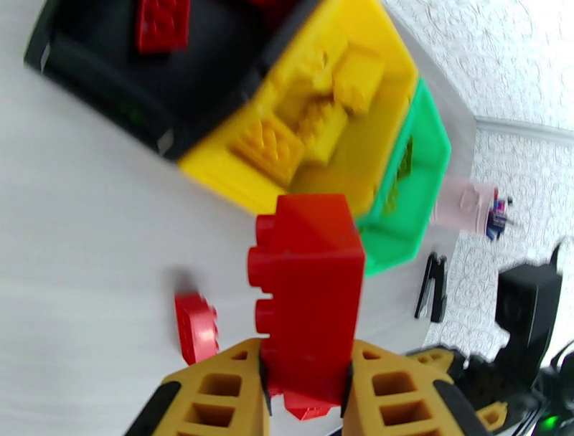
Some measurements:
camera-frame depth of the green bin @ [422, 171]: 327 millimeters
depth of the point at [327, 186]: 239 millimeters
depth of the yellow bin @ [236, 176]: 178 millimeters
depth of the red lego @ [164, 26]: 137 millimeters
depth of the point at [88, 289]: 160 millimeters
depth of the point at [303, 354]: 68 millimeters
